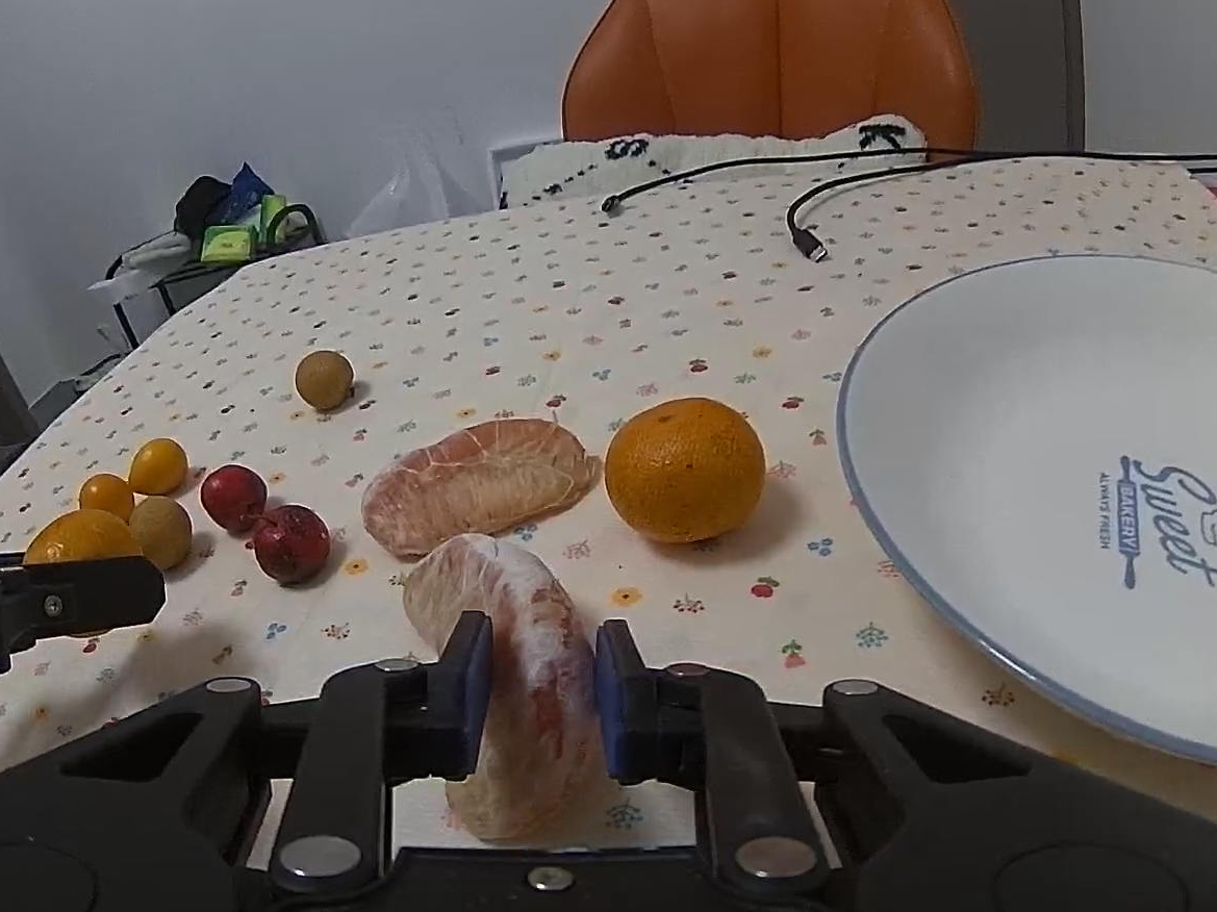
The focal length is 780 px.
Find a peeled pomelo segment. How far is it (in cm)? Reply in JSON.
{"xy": [496, 476], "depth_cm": 24.3}
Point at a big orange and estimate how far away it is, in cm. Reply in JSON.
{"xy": [686, 466], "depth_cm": 19.9}
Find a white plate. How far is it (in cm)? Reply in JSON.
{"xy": [1109, 461], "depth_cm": 18.9}
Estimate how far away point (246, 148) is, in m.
1.823
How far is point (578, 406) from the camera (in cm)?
29.2
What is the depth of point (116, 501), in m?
0.289
